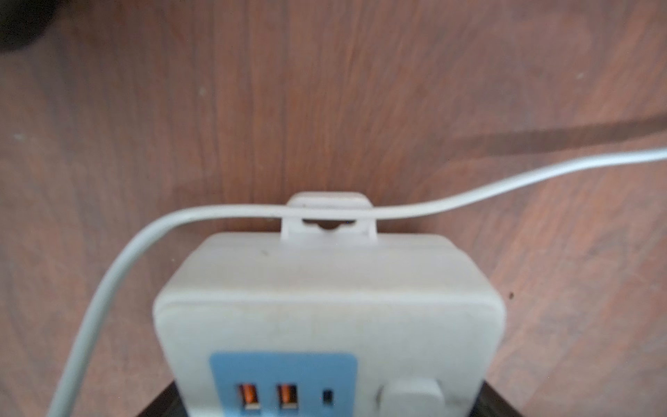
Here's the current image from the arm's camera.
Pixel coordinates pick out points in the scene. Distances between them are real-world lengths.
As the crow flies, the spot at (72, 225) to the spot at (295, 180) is 0.067 m.
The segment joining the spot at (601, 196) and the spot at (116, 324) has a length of 0.167 m.
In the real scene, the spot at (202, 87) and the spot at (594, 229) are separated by 0.123 m, point to point.
